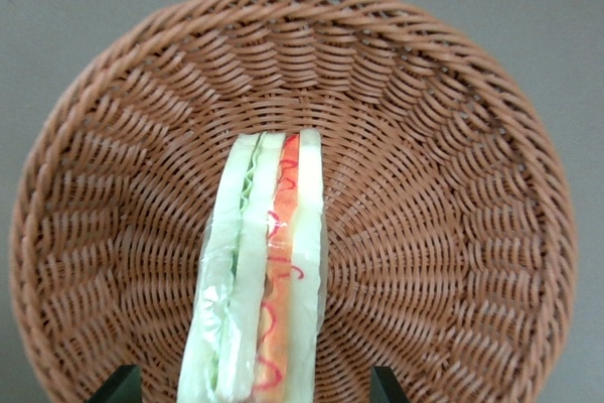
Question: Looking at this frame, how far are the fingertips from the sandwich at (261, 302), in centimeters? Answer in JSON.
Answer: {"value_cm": 3.2}

